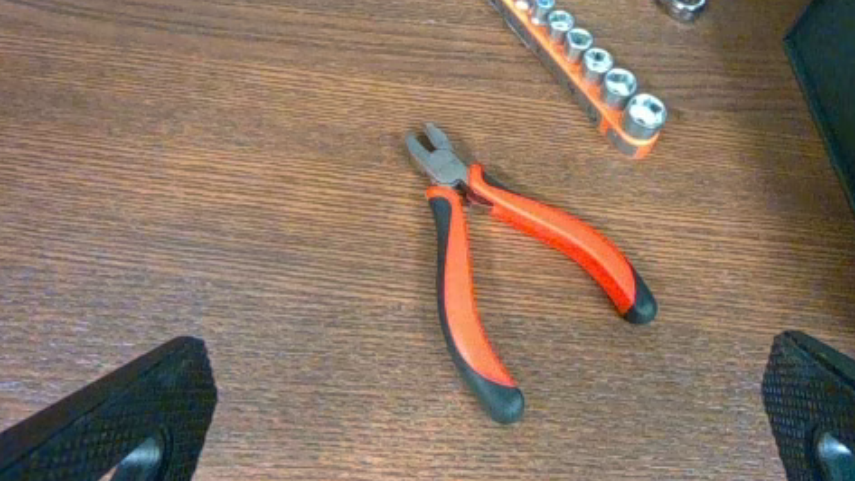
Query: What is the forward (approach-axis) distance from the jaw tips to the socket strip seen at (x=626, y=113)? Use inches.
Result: 5.7 inches.
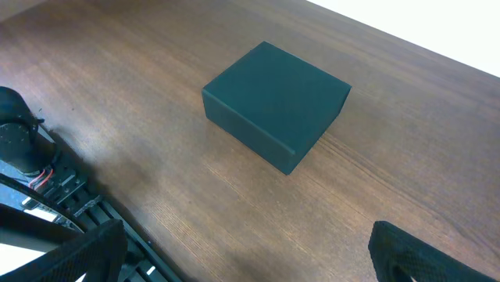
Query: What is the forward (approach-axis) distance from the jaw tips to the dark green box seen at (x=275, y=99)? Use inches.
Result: 14.0 inches.
